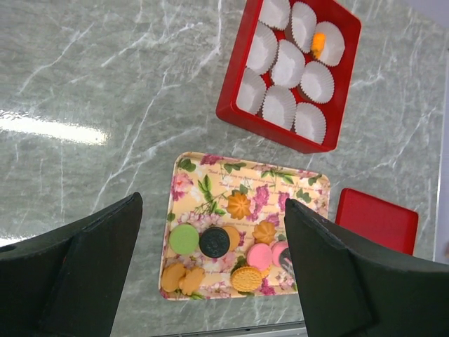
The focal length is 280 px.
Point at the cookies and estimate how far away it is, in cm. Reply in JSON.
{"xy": [238, 205], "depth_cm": 42.9}
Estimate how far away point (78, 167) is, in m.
0.35
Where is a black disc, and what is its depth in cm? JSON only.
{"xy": [215, 242], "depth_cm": 40.3}
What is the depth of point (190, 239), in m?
0.40
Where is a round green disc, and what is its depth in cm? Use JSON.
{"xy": [184, 239], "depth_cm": 39.6}
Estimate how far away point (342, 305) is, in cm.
7.8
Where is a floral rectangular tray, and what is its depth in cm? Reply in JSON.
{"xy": [211, 176], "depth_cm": 42.4}
